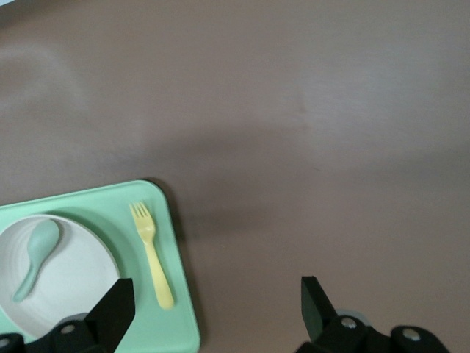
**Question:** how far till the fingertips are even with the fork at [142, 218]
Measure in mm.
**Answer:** 218 mm.

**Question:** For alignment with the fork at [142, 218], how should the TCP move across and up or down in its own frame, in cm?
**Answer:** Left: 11.3 cm, then down: 2.1 cm.

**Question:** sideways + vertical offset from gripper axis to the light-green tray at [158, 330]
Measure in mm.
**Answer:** Left: 101 mm, then down: 191 mm.

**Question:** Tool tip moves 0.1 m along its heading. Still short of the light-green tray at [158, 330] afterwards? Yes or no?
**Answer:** Yes.

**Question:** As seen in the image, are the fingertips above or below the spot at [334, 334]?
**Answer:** Above.

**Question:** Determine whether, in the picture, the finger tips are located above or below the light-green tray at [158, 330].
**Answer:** Above.

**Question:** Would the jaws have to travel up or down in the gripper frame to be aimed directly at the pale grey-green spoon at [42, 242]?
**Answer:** Down.

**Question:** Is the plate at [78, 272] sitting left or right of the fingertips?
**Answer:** Left.

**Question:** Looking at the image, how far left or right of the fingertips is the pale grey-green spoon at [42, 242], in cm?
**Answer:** Left: 24.9 cm.

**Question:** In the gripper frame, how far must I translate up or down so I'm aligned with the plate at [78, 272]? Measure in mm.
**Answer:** Down: 105 mm.

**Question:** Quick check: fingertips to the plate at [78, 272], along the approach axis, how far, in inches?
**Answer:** 9.3 in.

